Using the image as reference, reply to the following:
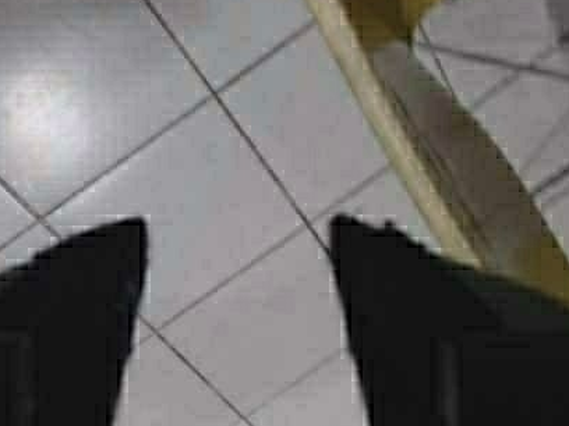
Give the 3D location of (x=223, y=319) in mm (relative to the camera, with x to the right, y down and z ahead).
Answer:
(-88, 156, 1344)

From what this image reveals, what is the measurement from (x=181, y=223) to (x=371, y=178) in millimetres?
279

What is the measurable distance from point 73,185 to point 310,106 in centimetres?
32.0

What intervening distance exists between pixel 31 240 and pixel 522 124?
716 mm

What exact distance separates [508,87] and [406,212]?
0.756 feet

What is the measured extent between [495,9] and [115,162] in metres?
0.539

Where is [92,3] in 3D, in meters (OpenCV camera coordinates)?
(-0.212, -0.233, 1.013)

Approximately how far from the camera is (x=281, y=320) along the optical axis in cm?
139.3

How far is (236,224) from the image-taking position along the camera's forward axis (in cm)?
125.8

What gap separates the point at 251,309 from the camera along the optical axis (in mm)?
1357

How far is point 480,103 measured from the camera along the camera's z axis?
4.285 feet

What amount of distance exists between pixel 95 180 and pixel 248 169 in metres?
0.204

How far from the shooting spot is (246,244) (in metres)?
1.283

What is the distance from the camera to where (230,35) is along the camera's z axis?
1.097 meters

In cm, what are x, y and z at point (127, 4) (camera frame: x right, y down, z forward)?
(-17.6, -23.5, 102.9)

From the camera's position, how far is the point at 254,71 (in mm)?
1136

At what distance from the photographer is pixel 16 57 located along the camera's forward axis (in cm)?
101.3

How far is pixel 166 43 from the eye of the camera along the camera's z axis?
1.071 meters
